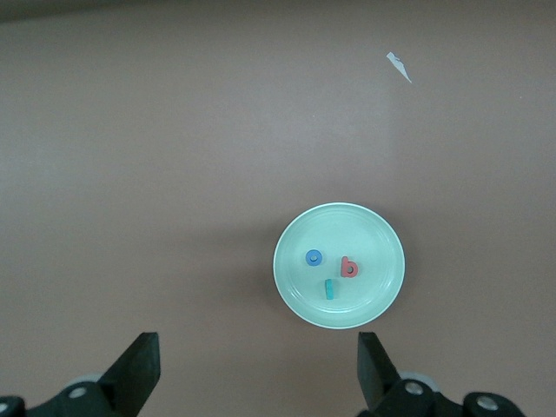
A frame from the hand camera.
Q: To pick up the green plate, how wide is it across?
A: 0.195 metres
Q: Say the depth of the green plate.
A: 0.518 metres
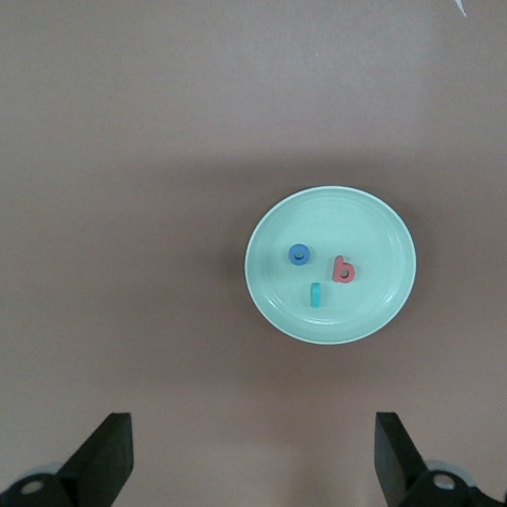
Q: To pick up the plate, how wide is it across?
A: 0.195 metres
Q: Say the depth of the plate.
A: 0.515 metres
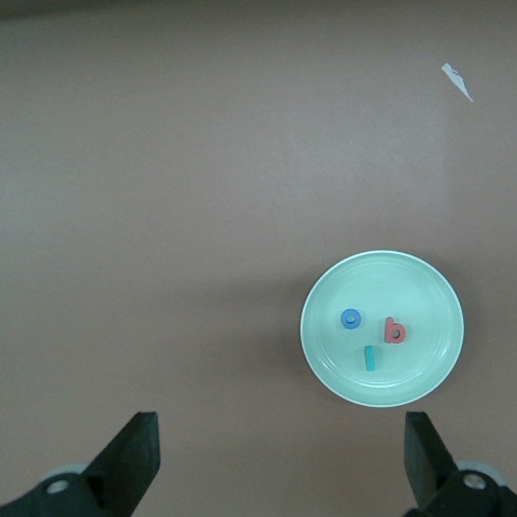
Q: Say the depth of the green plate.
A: 0.517 metres
